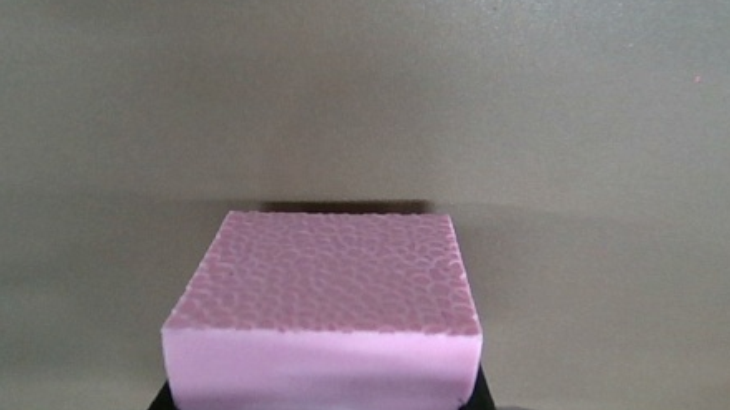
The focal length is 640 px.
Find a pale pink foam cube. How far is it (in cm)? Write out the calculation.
Pixel: (322, 336)
Edges: (168, 373), (475, 373)
Apparent size = 475 - 168 = 307 px
Real size ≈ 5.7 cm
Distance = focal length · real size / apparent size = 640 · 5.7 / 307 = 11.9 cm
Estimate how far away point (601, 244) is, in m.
0.191
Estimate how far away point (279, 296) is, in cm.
12.8
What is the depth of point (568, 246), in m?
0.190
